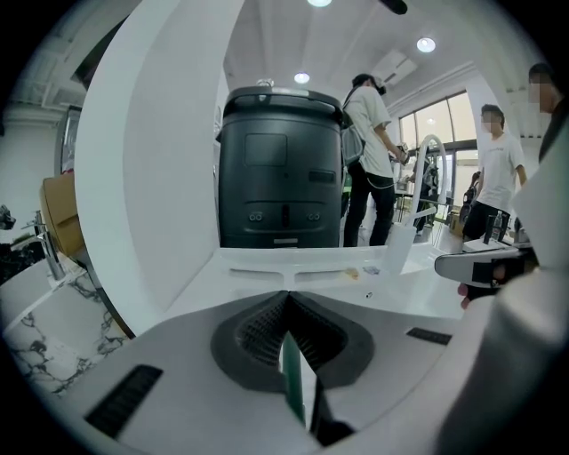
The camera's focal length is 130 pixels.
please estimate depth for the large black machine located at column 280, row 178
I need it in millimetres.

478 mm

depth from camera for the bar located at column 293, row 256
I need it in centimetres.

31.4 cm

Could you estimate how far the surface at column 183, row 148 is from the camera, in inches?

7.2 in

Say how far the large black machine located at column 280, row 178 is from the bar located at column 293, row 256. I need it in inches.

11.8 in

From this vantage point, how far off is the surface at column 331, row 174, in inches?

20.2 in

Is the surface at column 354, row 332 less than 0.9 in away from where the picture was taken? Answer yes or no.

no

